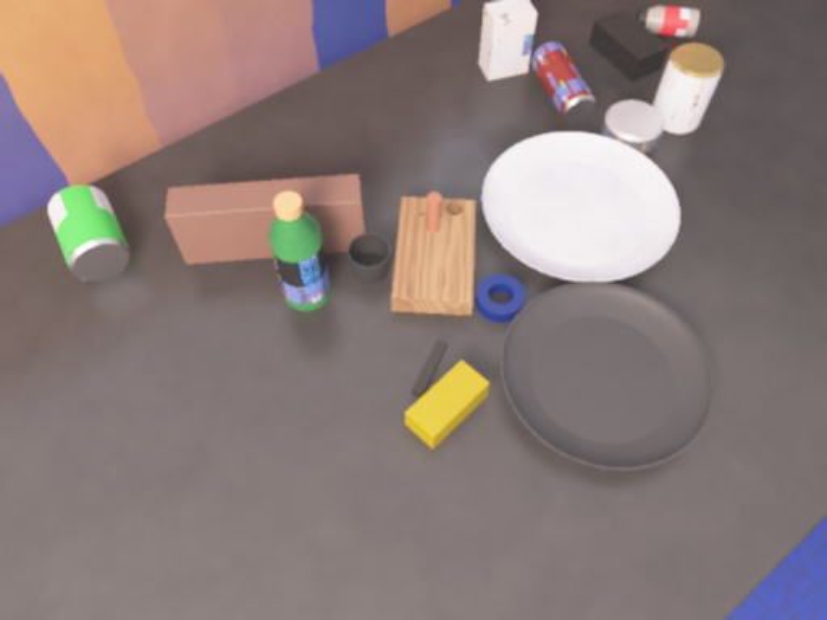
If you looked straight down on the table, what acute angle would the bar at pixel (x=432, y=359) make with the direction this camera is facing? 24 deg
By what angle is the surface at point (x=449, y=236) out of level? 0 deg
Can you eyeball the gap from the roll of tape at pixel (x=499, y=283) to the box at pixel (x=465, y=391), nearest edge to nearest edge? 84 mm
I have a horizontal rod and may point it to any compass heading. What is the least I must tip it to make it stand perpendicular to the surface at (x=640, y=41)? 90 deg
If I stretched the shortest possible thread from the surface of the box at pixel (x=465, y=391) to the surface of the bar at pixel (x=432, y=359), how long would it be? 10 mm
